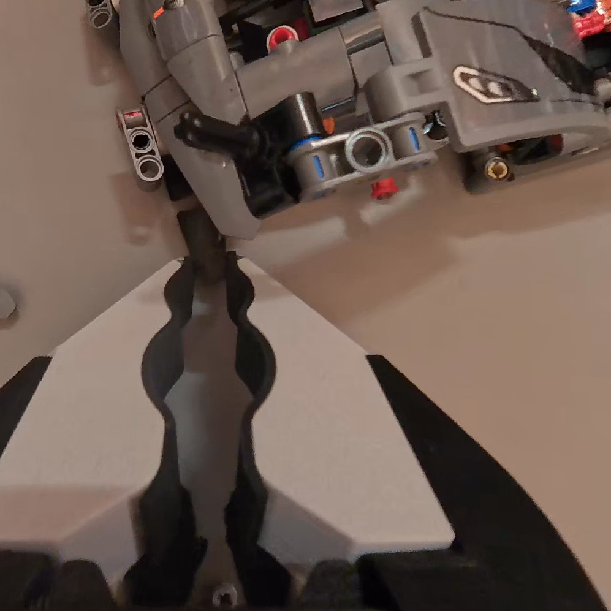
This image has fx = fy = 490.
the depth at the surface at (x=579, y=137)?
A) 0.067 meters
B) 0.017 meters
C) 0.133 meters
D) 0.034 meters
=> C) 0.133 meters
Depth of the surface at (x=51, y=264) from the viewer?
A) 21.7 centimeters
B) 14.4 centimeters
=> B) 14.4 centimeters
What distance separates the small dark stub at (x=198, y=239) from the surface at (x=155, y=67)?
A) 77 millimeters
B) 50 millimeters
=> B) 50 millimeters
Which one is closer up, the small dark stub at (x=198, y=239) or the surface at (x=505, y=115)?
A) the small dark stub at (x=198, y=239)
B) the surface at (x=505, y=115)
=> B) the surface at (x=505, y=115)
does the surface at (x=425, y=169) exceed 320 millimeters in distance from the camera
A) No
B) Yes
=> A) No
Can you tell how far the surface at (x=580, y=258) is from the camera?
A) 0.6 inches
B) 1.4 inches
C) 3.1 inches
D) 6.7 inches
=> D) 6.7 inches
